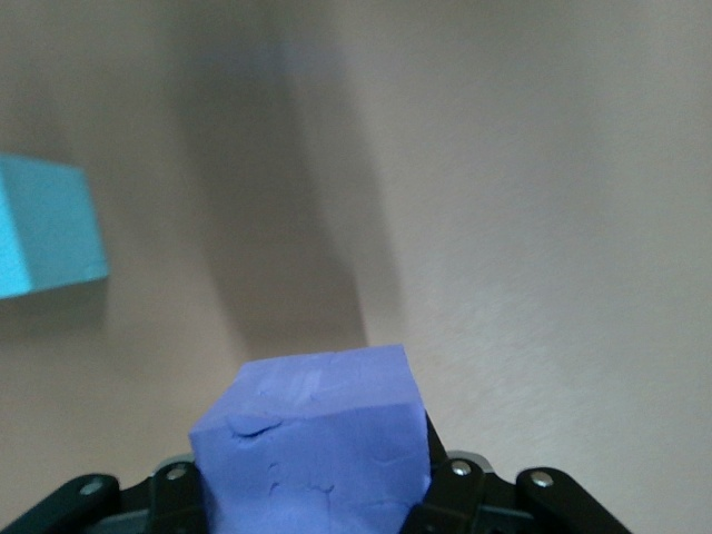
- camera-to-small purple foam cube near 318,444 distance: 0.109 meters.
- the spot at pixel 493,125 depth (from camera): 0.219 meters.
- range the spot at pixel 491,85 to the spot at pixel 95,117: 0.208 meters.
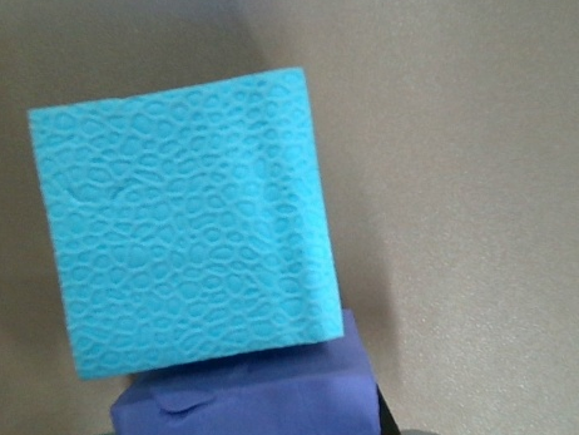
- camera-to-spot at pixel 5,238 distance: 0.168 meters.
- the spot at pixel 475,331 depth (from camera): 0.163 meters.
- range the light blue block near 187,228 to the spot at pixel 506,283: 0.114 meters.
